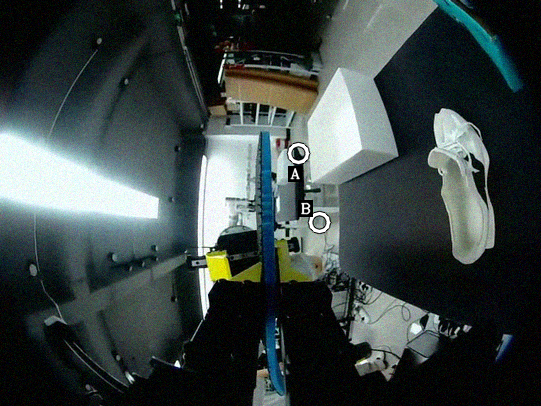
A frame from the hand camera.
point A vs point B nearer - point A
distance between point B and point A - 1.58 metres
